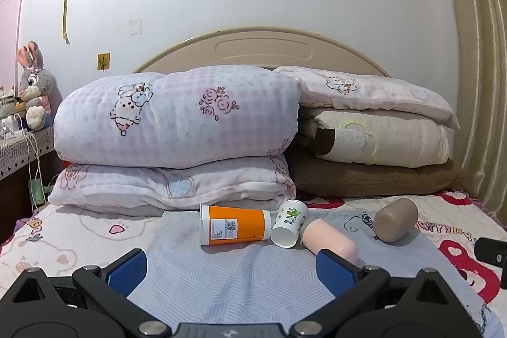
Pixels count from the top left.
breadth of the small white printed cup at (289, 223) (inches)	2.1
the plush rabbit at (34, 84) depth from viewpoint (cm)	102.3
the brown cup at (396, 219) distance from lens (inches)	18.3
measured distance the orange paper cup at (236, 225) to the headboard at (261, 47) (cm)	84.2
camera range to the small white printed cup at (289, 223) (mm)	499
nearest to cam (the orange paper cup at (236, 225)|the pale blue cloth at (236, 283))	pale blue cloth
